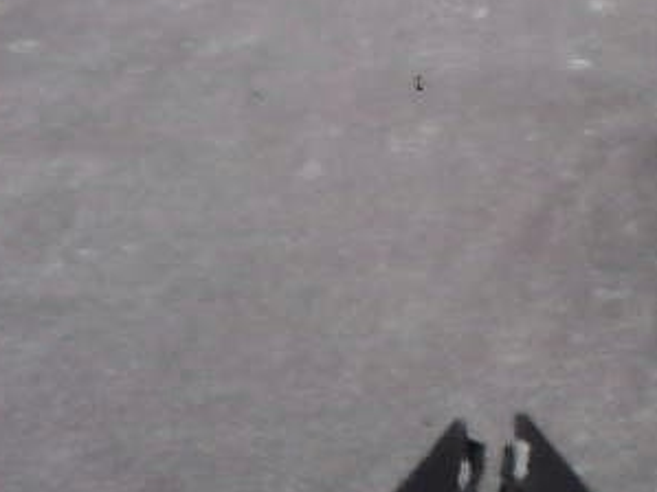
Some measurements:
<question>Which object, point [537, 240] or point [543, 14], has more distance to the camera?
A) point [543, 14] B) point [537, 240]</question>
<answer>A)</answer>
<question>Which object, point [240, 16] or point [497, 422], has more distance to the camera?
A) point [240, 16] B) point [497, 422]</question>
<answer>A)</answer>
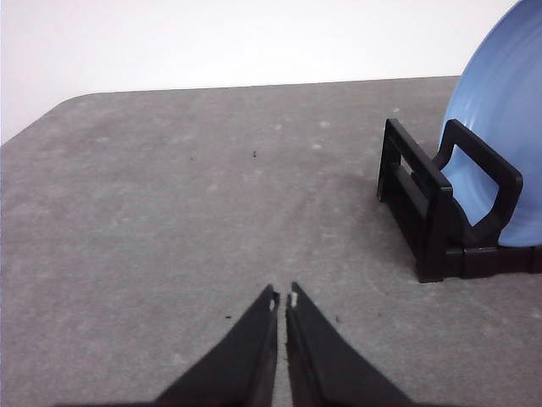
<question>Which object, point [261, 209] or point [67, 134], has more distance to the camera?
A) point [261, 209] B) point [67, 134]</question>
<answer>B)</answer>
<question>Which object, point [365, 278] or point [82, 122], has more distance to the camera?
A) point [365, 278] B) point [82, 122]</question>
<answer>B)</answer>
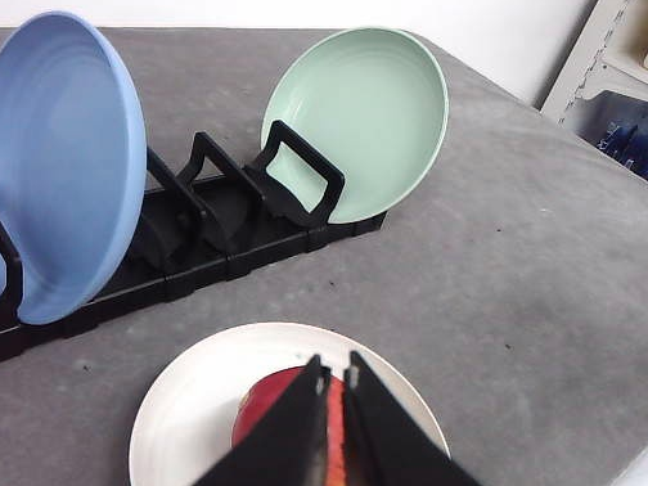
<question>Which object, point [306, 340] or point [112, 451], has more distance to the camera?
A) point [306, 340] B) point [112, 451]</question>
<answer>A)</answer>
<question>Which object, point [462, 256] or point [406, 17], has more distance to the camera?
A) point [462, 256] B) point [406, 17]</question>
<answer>B)</answer>
